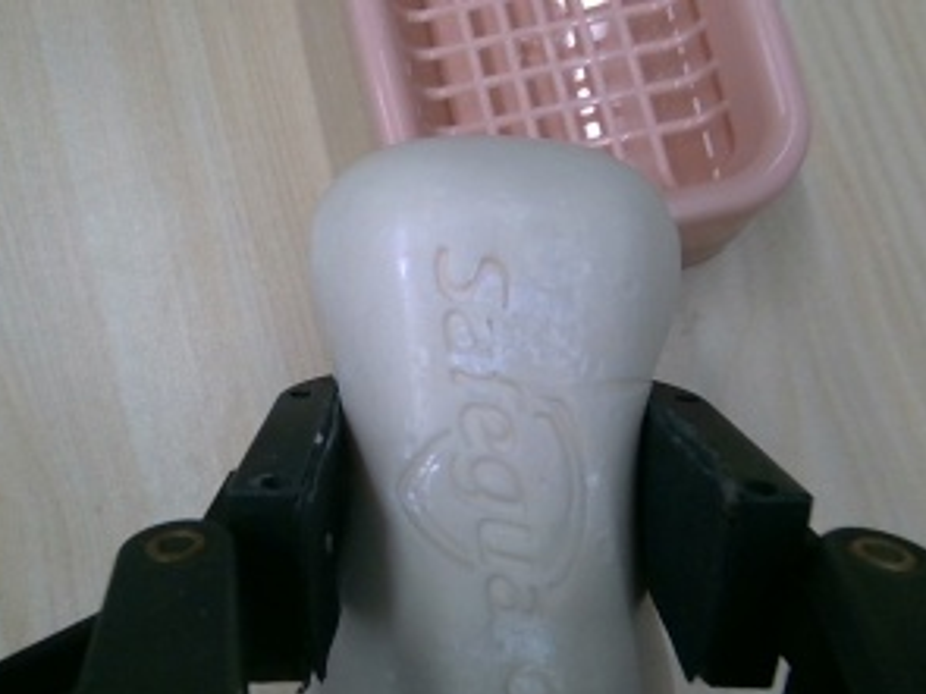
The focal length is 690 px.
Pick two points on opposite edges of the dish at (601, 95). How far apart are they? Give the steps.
Actual span: about 8.5 cm
Edge pixels: (378, 131), (808, 131)
Span in the image = 808 - 378 = 430 px
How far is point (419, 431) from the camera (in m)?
0.074
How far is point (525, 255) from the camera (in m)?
0.075
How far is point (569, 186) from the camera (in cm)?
7.8
